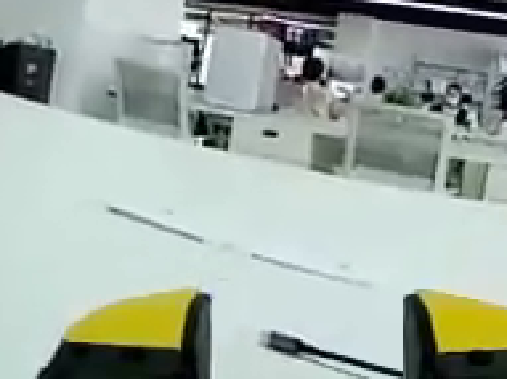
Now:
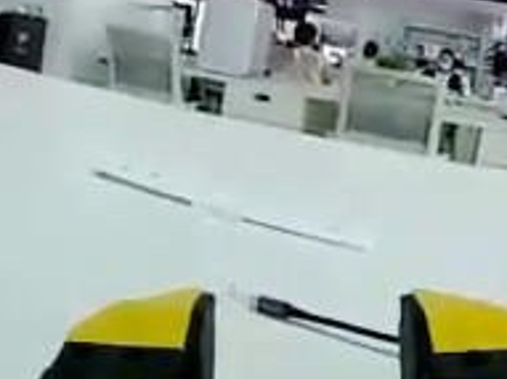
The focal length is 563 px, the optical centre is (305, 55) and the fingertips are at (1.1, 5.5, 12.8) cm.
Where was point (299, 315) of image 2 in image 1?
[309, 351]
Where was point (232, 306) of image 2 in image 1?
[241, 338]
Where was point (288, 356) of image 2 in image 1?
out of view
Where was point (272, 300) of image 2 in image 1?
[282, 336]
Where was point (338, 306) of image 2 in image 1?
[346, 341]
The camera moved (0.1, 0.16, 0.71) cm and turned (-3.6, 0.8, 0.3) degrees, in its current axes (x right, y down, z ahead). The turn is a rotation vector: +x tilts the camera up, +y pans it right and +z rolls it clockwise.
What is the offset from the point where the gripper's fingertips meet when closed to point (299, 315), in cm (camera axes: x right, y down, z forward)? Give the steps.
In image 1: (309, 351)
Lens distortion: too large to triangulate
Depth by eye ≈ 31.8 cm
Right of the camera ≈ -0.4 cm
Down from the camera ≈ 16.0 cm
Offset = (right, down, depth) - fingertips = (-0.4, 16.0, 31.8) - (1.1, 5.5, 12.8) = (-1.5, 10.5, 19.0) cm
Would closing now pinch that exact spot? no
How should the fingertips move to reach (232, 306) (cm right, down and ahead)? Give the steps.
In image 1: (241, 338)
Lens distortion: too large to triangulate
Depth by eye ≈ 32.2 cm
Right of the camera ≈ -4.5 cm
Down from the camera ≈ 15.6 cm
Offset = (right, down, depth) - fingertips = (-4.5, 15.6, 32.2) - (1.1, 5.5, 12.8) = (-5.6, 10.1, 19.4) cm
Would closing now pinch that exact spot? no
